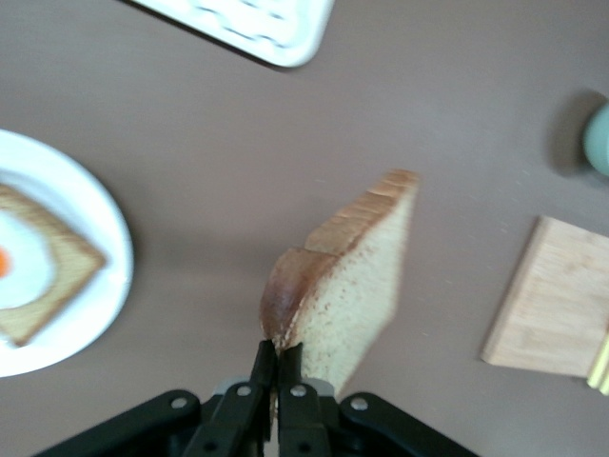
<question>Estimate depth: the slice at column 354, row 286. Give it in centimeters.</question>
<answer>The slice at column 354, row 286 sits about 17.3 cm away.</answer>
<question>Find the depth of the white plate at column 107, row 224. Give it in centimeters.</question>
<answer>Depth: 34.5 cm.</answer>
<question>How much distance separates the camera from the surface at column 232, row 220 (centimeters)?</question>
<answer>Maybe 40.2 cm.</answer>
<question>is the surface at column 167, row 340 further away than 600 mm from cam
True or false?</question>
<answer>False.</answer>
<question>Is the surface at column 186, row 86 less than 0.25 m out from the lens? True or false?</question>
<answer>False.</answer>
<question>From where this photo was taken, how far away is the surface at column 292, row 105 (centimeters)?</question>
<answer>The surface at column 292, row 105 sits about 39.0 cm away.</answer>
